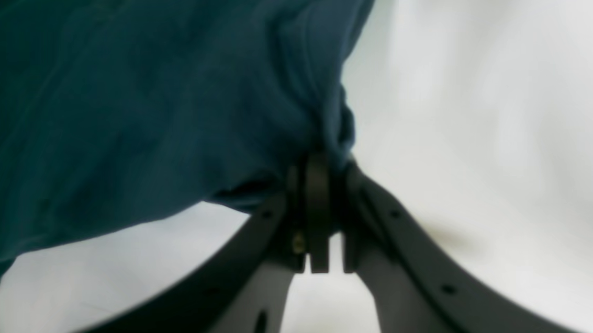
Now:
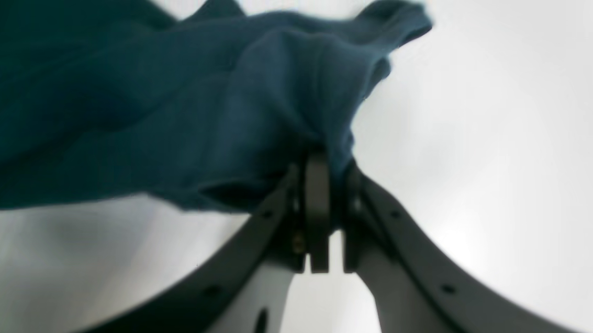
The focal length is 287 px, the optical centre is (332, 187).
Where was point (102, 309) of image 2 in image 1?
out of view
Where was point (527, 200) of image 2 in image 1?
out of view
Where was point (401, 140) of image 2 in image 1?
[511, 223]
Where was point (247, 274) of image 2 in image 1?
on the gripper
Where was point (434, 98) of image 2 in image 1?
[575, 145]
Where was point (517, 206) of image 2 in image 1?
out of view
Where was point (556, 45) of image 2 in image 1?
out of view
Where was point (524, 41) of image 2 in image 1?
out of view
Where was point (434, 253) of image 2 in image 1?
on the gripper
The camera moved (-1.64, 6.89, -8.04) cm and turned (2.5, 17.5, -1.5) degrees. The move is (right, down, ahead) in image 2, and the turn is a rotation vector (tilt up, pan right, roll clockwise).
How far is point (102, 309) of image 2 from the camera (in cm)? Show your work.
Match in image 1: out of view, so can't triangulate
Estimated depth ≈ 22.2 cm
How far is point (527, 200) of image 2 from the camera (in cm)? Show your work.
Match in image 1: out of view, so can't triangulate
Estimated depth ≈ 25.9 cm
